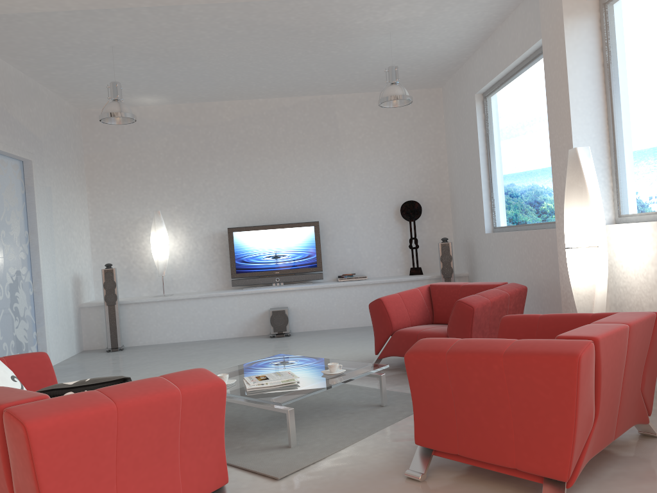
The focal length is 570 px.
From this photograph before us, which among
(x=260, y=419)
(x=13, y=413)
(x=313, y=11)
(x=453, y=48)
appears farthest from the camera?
(x=453, y=48)

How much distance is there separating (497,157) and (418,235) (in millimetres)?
2104

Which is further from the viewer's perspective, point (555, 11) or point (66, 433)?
point (555, 11)

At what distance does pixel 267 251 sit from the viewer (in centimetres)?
843

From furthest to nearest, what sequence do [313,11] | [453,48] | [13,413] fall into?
[453,48], [313,11], [13,413]

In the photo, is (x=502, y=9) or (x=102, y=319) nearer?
(x=502, y=9)

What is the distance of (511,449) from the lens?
257 cm

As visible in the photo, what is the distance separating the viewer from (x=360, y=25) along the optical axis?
6.03 metres

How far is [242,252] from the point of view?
8.41 m

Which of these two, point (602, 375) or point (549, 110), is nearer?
point (602, 375)

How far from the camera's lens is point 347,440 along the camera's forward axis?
3492 mm

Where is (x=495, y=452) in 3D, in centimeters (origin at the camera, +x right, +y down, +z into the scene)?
(77, 95, 263)

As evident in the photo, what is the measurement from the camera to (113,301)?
7.62 meters

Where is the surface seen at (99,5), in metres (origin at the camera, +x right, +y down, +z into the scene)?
(-1.87, -1.97, 4.64)

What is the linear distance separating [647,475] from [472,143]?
5479 millimetres

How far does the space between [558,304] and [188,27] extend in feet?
15.0

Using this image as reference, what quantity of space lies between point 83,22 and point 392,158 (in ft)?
15.8

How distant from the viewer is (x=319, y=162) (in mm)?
8723

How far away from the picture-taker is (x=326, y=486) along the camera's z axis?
2.86 m

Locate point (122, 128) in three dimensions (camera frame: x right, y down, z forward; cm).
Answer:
(-309, -178, 854)

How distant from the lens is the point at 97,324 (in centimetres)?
793

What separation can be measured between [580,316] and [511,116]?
388 cm

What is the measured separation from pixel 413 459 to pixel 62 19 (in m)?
4.96
